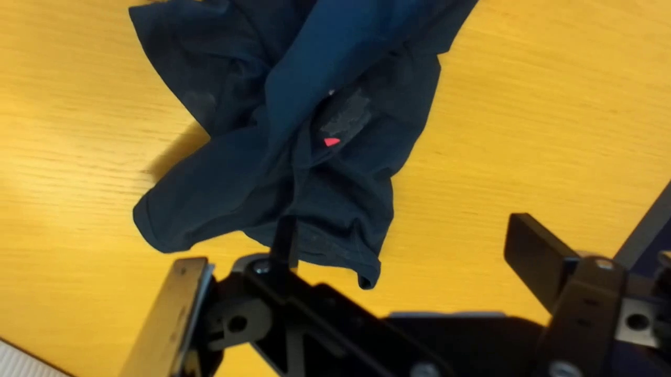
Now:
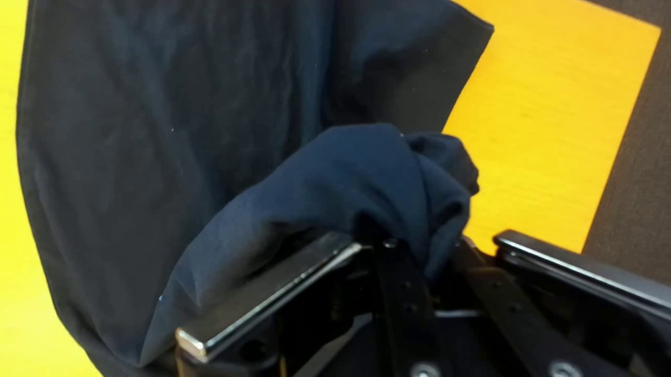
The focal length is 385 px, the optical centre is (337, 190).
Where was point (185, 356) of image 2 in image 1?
on the gripper
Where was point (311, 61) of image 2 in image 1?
out of view
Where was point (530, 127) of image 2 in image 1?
out of view
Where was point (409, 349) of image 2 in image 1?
on the gripper
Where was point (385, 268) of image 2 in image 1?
on the gripper
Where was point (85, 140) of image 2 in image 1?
out of view
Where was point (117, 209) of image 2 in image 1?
out of view
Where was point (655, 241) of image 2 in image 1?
out of view
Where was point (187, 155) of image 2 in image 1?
out of view
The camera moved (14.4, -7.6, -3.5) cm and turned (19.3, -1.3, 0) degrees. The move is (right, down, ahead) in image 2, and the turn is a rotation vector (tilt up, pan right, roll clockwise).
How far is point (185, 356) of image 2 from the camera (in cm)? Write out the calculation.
In image 1: it moves with the camera, so can't triangulate
Depth by eye ≈ 8.6 cm
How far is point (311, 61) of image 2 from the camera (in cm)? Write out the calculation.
In image 1: out of view, so can't triangulate
Depth by eye ≈ 28.9 cm
